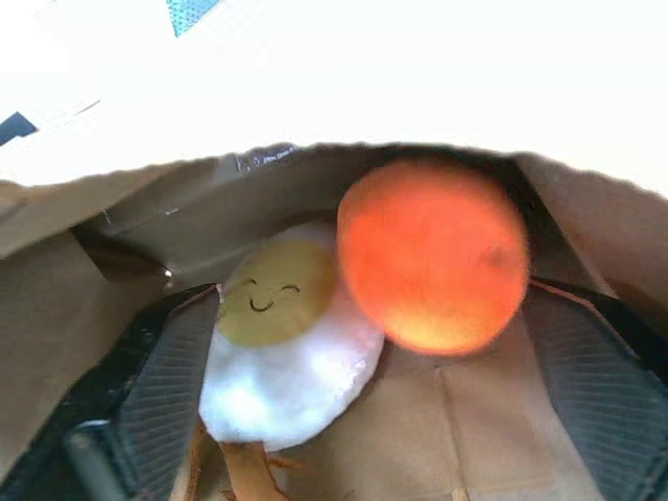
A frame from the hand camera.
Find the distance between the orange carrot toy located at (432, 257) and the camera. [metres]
0.085 metres
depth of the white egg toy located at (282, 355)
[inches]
4.7 inches
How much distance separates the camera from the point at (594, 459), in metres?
0.072 metres
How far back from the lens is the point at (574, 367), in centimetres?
7.9 centimetres
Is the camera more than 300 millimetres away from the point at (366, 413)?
No
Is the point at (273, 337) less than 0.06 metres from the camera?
No
